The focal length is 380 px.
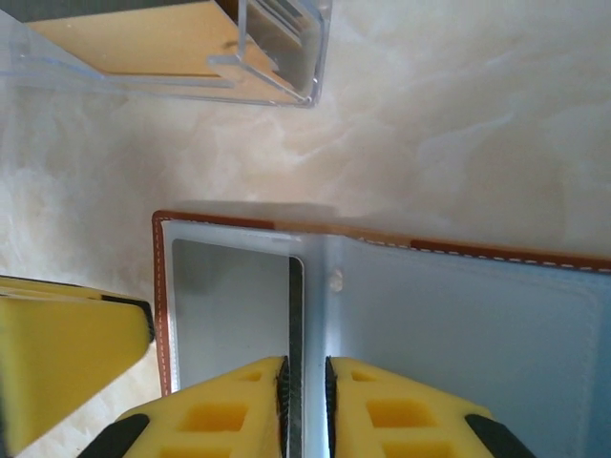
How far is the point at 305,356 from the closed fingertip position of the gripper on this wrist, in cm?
1.3

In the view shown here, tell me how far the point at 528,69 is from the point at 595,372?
0.199ft

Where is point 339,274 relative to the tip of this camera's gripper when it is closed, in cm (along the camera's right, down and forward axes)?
(0.8, -2.5, 0.5)

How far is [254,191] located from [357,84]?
0.151 feet

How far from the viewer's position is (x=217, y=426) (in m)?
0.071

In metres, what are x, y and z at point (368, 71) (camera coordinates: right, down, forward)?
(0.016, -0.041, 0.094)

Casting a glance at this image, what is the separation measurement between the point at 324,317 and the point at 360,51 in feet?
0.230

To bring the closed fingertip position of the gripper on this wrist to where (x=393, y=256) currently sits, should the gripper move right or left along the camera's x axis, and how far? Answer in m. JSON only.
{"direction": "right", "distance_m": 0.020}

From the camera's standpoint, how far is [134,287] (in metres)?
0.168

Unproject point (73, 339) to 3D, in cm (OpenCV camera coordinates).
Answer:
(-5.8, 2.6, 9.3)

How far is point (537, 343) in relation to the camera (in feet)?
0.244

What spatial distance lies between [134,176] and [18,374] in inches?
3.67

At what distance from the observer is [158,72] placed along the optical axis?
118 mm

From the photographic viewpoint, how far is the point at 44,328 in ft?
0.285

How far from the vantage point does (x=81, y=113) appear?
17.2cm

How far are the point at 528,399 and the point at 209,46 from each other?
0.350 feet

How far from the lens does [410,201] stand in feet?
0.307

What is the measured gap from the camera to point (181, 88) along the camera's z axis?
0.132 meters

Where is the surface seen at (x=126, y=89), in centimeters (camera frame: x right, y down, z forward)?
(-7.2, -5.8, 15.0)

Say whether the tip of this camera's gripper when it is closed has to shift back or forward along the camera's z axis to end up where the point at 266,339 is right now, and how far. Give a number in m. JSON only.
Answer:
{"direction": "forward", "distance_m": 0.020}

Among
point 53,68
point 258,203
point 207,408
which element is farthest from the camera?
point 53,68

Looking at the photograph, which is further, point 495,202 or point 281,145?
point 281,145

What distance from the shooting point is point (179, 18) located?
82 mm

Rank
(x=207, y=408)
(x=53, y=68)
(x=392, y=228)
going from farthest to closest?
(x=53, y=68), (x=392, y=228), (x=207, y=408)

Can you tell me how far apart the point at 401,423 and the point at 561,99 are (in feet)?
0.232

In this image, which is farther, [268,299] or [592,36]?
[268,299]
